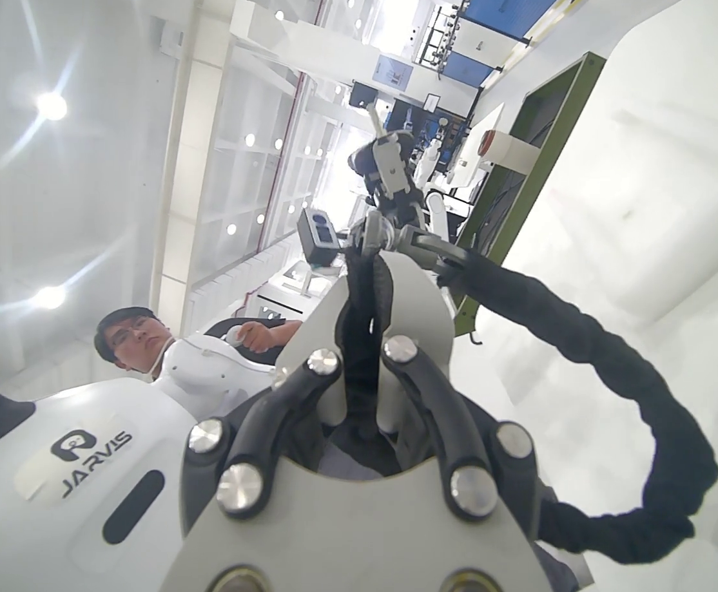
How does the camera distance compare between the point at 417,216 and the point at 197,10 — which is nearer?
the point at 417,216

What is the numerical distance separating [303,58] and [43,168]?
3582 millimetres

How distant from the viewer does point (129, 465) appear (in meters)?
0.28

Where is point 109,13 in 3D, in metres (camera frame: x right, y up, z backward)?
(-2.365, 2.668, -2.552)

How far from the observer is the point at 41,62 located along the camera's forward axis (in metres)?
2.25

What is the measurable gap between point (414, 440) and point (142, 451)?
1.109 feet

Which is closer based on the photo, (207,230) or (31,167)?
(31,167)

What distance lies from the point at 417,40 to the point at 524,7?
8.849 feet

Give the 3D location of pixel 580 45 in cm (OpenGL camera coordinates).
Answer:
(188.3, 212.4, -237.5)

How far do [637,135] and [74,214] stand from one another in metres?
4.40

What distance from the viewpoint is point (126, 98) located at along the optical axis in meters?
3.09

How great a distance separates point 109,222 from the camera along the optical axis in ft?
11.56

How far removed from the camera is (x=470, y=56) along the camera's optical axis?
4.55 m

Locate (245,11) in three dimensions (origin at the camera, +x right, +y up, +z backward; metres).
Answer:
(-1.334, 3.327, -3.314)

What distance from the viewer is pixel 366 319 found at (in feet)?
0.40

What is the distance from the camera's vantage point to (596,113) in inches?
18.70

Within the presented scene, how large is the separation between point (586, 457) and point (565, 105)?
2.268ft

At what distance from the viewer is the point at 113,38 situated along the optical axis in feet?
8.83

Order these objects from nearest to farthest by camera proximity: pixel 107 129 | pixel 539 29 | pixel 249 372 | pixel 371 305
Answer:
pixel 371 305, pixel 249 372, pixel 107 129, pixel 539 29

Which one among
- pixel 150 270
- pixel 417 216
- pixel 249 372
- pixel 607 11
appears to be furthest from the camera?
pixel 150 270

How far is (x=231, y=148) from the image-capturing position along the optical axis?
4912 millimetres

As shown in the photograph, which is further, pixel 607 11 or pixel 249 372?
pixel 607 11

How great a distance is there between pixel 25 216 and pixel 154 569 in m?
3.93
